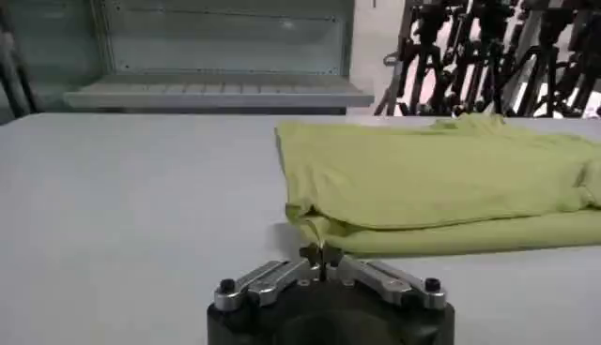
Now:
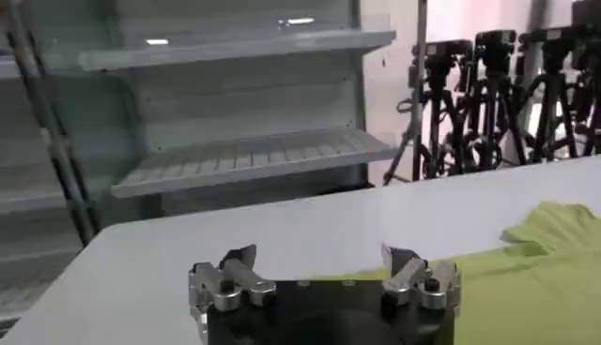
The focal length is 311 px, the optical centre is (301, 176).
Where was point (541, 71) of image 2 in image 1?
[535, 43]
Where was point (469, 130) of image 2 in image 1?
[451, 93]
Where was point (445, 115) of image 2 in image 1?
[429, 71]
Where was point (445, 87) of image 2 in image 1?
[435, 43]
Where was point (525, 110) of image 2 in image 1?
[512, 82]
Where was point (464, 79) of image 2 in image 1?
[454, 31]
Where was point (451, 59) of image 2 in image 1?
[445, 12]
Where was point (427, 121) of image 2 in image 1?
[411, 77]
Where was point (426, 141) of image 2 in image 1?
[407, 98]
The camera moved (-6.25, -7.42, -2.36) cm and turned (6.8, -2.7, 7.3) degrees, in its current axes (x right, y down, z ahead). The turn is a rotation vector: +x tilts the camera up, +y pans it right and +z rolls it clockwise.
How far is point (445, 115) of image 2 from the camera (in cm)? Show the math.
Same point in image 1: (429, 71)
Lens distortion: small
Corrected for the turn = (429, 71) rotated by (-6.8, 2.7, -7.3) degrees = (430, 93)
Disparity in y = 93 - 115 = -22 px
Pixels from centre = 93 - 176 = -83 px
Depth = (focal length * move down - pixels from centre * move ahead) / disparity = (311 * (-7.42) - (-83) * (-2.36)) / (-22) = (-2307.62 - 195.88) / (-22) = -2503.5 / (-22) = 113.8 cm
